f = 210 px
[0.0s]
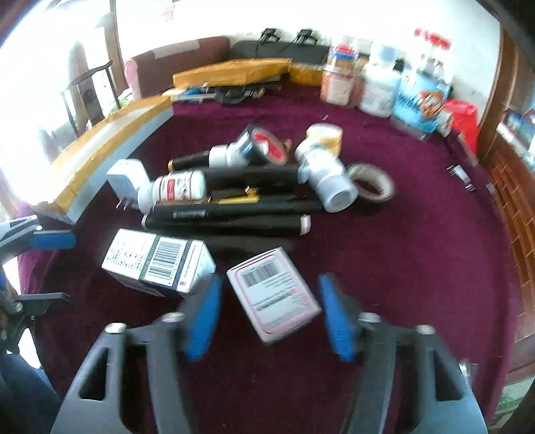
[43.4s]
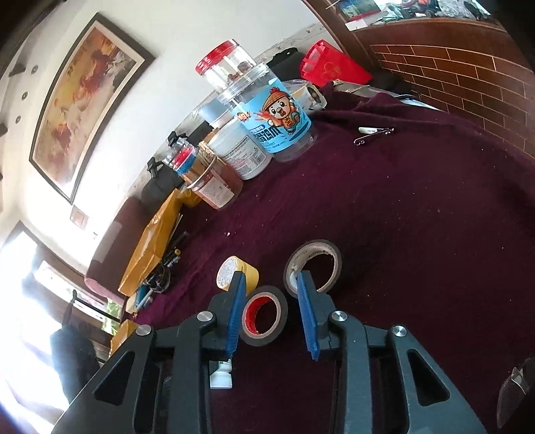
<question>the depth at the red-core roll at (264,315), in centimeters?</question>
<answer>19.9</answer>
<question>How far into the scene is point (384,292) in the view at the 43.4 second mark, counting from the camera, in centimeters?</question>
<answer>13.8</answer>
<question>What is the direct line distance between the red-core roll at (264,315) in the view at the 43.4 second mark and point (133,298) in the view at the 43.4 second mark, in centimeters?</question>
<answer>46.2</answer>
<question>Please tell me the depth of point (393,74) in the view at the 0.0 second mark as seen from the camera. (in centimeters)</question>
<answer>27.4</answer>
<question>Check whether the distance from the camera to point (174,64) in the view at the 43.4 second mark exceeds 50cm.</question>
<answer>Yes.</answer>
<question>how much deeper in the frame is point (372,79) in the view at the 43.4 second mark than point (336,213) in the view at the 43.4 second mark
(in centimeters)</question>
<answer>53.8</answer>
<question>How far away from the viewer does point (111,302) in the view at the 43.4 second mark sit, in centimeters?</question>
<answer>188.7</answer>
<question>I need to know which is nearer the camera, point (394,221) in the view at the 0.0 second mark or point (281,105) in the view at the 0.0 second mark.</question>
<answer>point (394,221) in the view at the 0.0 second mark</answer>
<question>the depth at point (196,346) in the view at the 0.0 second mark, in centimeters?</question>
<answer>6.8</answer>
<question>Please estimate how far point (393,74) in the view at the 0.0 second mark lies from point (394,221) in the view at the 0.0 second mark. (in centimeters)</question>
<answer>34.0</answer>
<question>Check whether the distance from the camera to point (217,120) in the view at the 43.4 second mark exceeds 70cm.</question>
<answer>No.</answer>
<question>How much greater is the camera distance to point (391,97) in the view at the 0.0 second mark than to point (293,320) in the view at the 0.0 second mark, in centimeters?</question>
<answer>20.8</answer>
